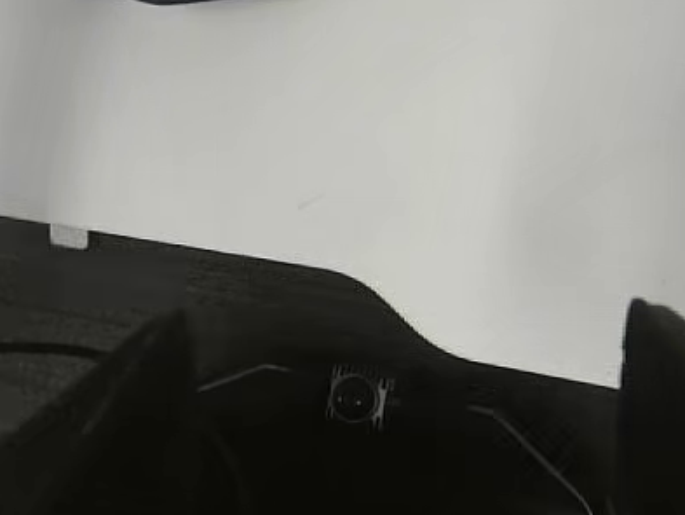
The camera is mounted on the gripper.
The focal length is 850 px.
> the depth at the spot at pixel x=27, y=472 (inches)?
3.3 in.
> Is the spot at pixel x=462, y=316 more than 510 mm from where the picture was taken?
No.
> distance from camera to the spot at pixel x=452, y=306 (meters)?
0.332 m.
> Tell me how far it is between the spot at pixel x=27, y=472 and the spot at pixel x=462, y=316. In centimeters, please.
25.7 cm.
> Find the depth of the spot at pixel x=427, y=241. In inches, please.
13.2 in.
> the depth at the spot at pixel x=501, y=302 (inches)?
12.8 in.
